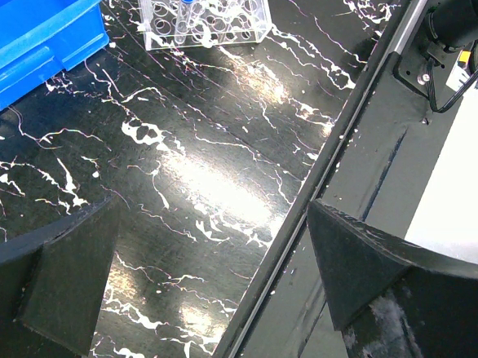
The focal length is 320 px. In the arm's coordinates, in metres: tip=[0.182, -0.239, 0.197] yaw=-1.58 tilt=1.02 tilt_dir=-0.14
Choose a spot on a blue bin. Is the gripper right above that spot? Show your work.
Blue bin: pixel (18, 15)
Spot straight below the gripper: (177, 207)
Gap right in the picture ≈ -0.163 m
Gap up in the picture ≈ 0.184 m
Picture right, in the arm's axes = (cos(yaw), sin(yaw)) = (cos(-1.58), sin(-1.58)) = (-0.009, -1.000)
Picture up, in the arm's axes = (-sin(yaw), cos(yaw)) = (1.000, -0.009)
Move = gap right × picture right + gap up × picture up = -0.163 × (-0.009, -1.000) + 0.184 × (1.000, -0.009) = (0.185, 0.161) m
Goal = tip + move = (0.182, -0.239) + (0.185, 0.161) = (0.367, -0.078) m
Length of the move = √(0.185² + 0.161²) = 0.245 m
Lined up (within 0.02 m)? 0.245 ≥ 0.02, so no
